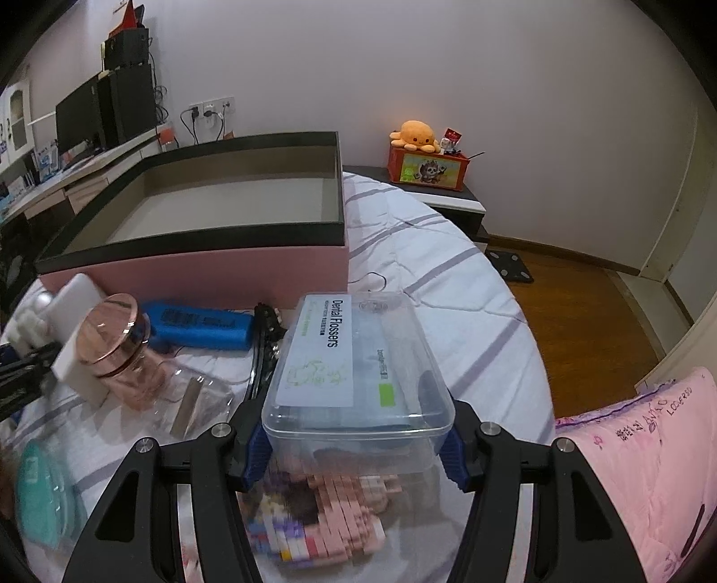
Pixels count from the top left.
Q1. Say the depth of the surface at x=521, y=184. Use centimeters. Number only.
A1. 123.2

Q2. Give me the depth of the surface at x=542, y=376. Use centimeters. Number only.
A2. 14.3

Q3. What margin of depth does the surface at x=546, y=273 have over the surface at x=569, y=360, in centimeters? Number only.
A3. 42.7

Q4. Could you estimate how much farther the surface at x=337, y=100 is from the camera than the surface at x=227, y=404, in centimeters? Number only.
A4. 84.8

